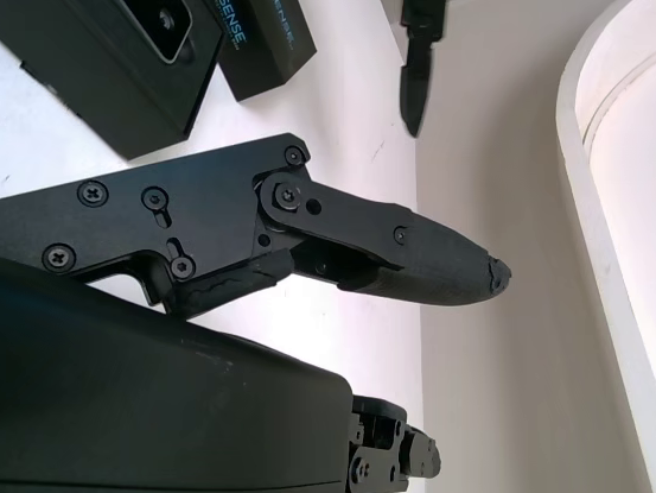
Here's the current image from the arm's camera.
From the camera's point of view, is the spot at pixel column 99, row 35 more than 10 inches away?
No.
Distance between the box located at column 107, row 58 and the spot at pixel column 510, row 111 please
32.0 inches.
Between the spot at pixel column 486, row 410 and the box located at column 107, row 58, which is further from where the shot was taken?
The spot at pixel column 486, row 410.
